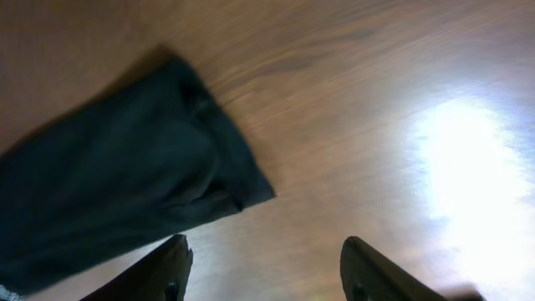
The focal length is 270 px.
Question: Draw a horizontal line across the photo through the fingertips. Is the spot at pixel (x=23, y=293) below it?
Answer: Yes

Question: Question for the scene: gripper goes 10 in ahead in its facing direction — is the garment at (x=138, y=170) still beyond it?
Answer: No

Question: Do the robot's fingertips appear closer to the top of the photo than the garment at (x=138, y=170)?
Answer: No

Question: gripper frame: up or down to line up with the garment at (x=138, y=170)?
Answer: down

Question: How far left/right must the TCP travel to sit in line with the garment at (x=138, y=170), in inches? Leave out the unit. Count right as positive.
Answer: -5.2

